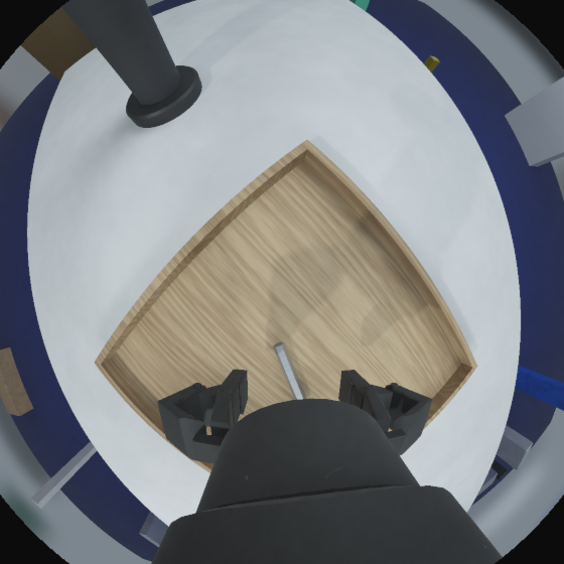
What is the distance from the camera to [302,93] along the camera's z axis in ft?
0.553

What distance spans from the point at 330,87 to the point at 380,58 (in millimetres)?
129

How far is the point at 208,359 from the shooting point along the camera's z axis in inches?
6.69

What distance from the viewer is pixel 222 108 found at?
0.547 feet

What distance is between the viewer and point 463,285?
17.9cm

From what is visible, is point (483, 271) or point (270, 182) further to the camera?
point (483, 271)

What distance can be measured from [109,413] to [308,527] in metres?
0.289

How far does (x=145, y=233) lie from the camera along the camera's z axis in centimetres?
16.8

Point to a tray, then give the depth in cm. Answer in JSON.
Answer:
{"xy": [294, 292], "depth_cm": 17.1}

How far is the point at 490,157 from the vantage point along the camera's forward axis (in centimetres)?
100.2

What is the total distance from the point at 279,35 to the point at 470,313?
0.433m

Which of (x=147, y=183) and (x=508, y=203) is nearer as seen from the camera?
(x=147, y=183)

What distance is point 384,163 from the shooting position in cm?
17.3

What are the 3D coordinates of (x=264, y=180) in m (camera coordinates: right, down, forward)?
(-0.013, -0.074, 0.149)

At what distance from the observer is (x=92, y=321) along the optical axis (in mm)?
168

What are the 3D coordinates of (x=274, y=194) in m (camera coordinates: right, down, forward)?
(-0.006, -0.070, 0.168)

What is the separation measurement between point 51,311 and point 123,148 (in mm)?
217
